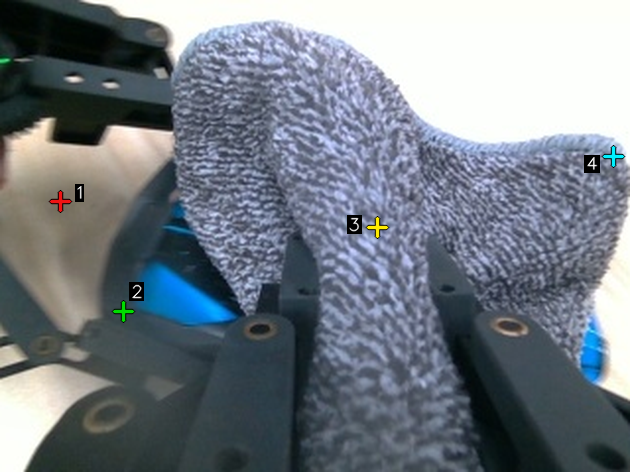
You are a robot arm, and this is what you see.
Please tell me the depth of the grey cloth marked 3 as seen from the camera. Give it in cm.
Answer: Roughly 7.8 cm.
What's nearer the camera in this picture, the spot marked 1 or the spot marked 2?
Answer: The spot marked 2.
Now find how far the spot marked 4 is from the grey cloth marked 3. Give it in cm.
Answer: Roughly 6.1 cm.
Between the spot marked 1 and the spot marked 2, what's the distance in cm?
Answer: Roughly 9.0 cm.
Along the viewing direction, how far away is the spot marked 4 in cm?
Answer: Roughly 9.5 cm.
